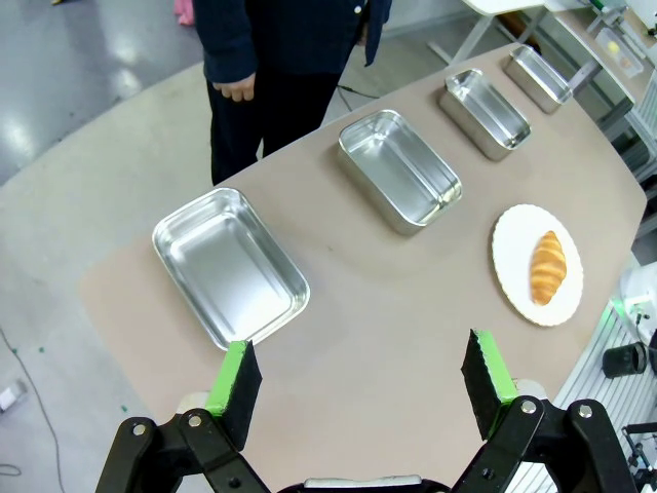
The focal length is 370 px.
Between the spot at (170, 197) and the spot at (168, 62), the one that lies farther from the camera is the spot at (168, 62).
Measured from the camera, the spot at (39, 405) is 99.4 centimeters away.
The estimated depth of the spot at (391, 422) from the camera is 44.5 centimeters.
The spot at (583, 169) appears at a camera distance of 72.2 centimeters.
